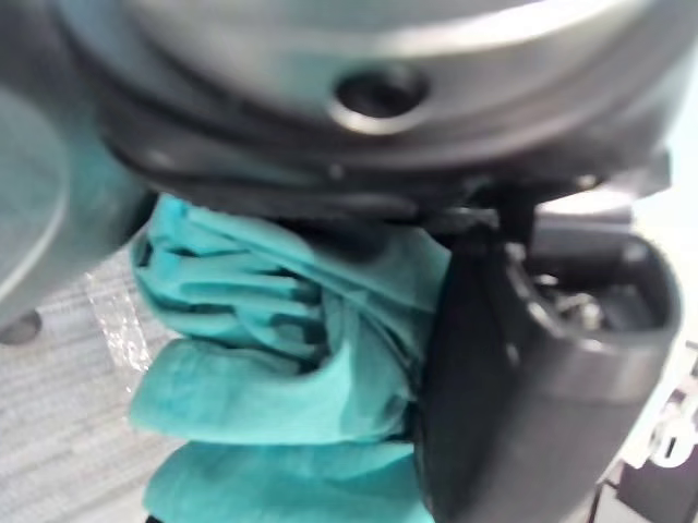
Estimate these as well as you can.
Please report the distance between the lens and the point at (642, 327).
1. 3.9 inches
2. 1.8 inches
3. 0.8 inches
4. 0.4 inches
2
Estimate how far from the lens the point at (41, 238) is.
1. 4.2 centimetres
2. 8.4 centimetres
2
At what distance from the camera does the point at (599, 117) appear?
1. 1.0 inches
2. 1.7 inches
2
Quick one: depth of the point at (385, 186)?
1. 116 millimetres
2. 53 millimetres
2
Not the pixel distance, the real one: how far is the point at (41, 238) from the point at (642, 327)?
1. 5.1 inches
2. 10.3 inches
1
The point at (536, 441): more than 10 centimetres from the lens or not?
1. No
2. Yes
1
